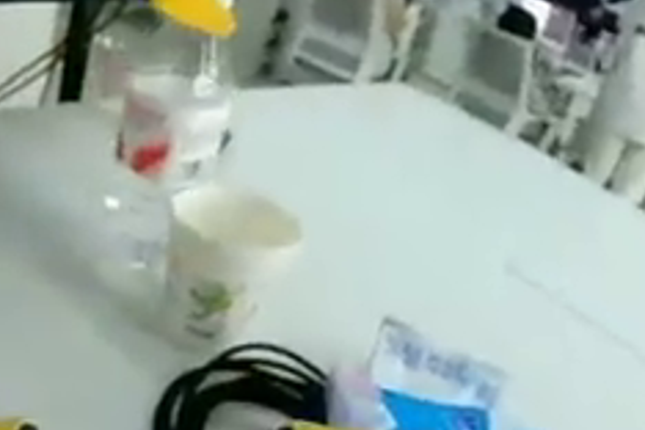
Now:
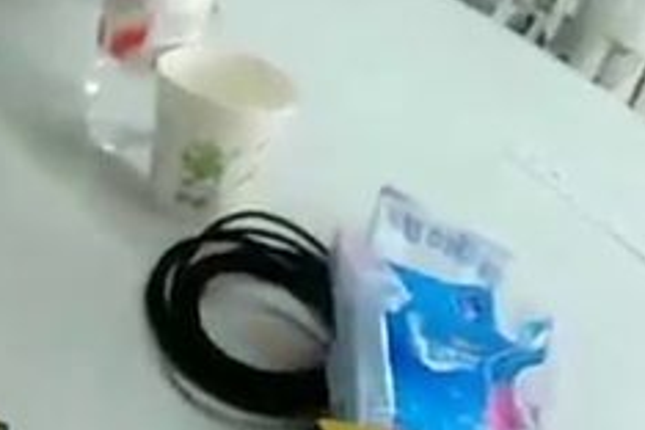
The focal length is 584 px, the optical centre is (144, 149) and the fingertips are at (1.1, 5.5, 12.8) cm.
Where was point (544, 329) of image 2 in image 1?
out of view
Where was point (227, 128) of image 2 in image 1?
[233, 267]
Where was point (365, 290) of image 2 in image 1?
[356, 418]
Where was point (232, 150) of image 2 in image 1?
[238, 287]
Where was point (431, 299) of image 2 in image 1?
[424, 423]
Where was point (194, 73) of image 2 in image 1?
[203, 214]
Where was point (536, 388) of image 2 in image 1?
out of view
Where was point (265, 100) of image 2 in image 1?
[271, 239]
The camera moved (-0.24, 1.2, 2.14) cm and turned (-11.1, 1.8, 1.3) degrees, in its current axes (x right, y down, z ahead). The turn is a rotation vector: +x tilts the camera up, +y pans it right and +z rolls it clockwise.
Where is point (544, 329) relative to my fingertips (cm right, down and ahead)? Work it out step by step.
In image 1: out of view, so can't triangulate
Depth by eye ~ 22.0 cm
Right of the camera ~ 19.0 cm
Down from the camera ~ 8.6 cm
Offset = (right, down, depth) - fingertips = (19.0, 8.6, 22.0) - (1.1, 5.5, 12.8) = (17.9, 3.1, 9.2) cm
Between the fingers? no
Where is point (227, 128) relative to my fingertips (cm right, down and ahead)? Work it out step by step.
In image 1: (233, 267)
Lens distortion: too large to triangulate
Depth by eye ~ 27.9 cm
Right of the camera = (x - centre x) * depth / focal length = (227 - 144) * 27.9 / 584 = 4.0 cm
Down from the camera = (y - centre y) * depth / focal length = (128 - 149) * 27.9 / 584 = -1.0 cm
Offset = (right, down, depth) - fingertips = (4.0, -1.0, 27.9) - (1.1, 5.5, 12.8) = (2.9, -6.5, 15.1) cm
Between the fingers? no
